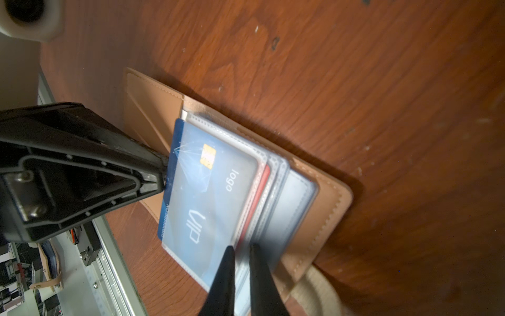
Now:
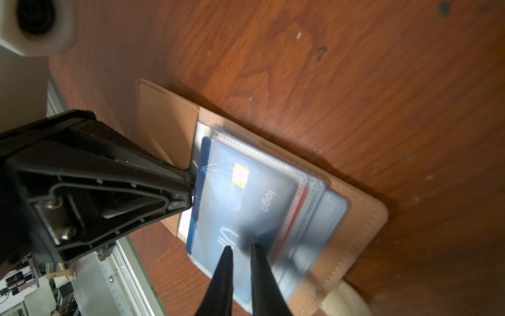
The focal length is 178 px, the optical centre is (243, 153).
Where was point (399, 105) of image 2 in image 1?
[339, 84]
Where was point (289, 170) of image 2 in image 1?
[251, 150]
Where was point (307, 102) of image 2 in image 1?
[266, 88]
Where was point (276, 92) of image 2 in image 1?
[240, 81]
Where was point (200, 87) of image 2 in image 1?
[177, 82]
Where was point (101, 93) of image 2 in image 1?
[91, 94]
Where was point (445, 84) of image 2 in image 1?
[371, 63]
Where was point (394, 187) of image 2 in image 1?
[341, 160]
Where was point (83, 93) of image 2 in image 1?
[75, 96]
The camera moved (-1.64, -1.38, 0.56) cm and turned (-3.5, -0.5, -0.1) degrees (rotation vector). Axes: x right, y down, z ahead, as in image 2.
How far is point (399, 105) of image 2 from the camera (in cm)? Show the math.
Same point in image 1: (339, 84)
Lens distortion: small
With the camera's turn undone = (339, 84) rotated by (3.5, 0.5, 0.1) degrees = (344, 71)
Parallax in x = 344 − 399 = -55 px
Pixels from centre = 344 − 243 = 101 px
Depth = (focal length × move right − pixels from centre × move ahead) ÷ parallax = (178 × (-1.64) − 101 × 0.56) ÷ (-55) = (-291.92 − 56.56) ÷ (-55) = -348.48 ÷ (-55) = 6.3 cm
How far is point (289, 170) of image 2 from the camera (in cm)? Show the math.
Same point in image 1: (251, 150)
Lens distortion: small
With the camera's turn undone = (251, 150) rotated by (3.5, 0.5, 0.1) degrees = (253, 139)
Parallax in x = 253 − 289 = -36 px
Pixels from centre = 253 − 243 = 10 px
Depth = (focal length × move right − pixels from centre × move ahead) ÷ parallax = (178 × (-1.64) − 10 × 0.56) ÷ (-36) = (-291.92 − 5.6) ÷ (-36) = -297.52 ÷ (-36) = 8.3 cm
